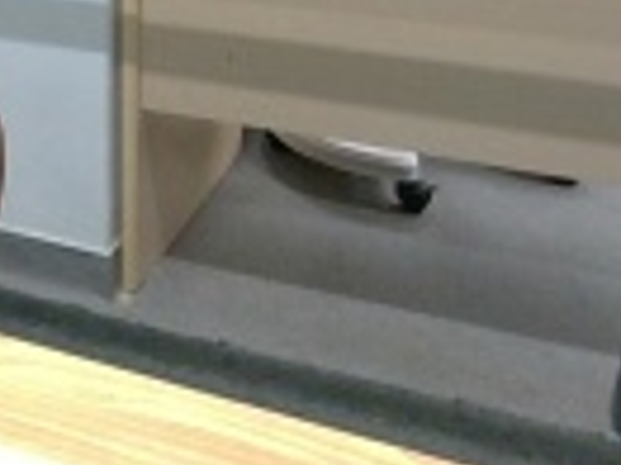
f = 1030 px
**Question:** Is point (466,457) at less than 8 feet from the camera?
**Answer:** Yes

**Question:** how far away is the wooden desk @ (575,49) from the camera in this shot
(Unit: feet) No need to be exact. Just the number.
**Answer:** 4

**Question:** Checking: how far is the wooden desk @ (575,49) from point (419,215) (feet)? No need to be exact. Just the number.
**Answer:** 2

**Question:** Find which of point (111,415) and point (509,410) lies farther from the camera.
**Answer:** point (509,410)

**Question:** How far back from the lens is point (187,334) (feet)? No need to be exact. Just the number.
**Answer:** 5

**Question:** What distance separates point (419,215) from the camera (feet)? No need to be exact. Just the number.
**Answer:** 7

